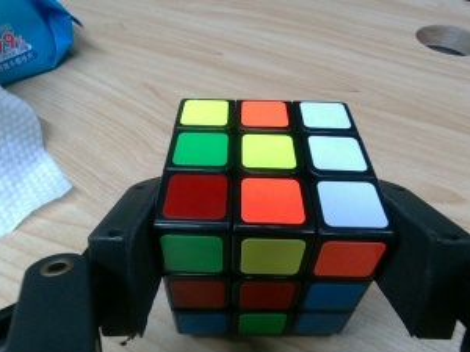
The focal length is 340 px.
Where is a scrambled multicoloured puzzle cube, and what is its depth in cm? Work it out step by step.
Pixel: (273, 226)
Edges: (157, 216), (386, 216)
Size in the image = 386 - 157 = 229 px
True size ≈ 4.8 cm
Distance from the camera = focal length * true size / size in the image = 340 * 4.8 / 229 = 7.1 cm
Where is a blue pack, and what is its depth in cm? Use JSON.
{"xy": [21, 33], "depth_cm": 21.1}
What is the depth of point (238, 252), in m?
0.07
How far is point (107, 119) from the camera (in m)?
0.20
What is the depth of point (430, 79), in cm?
22.1
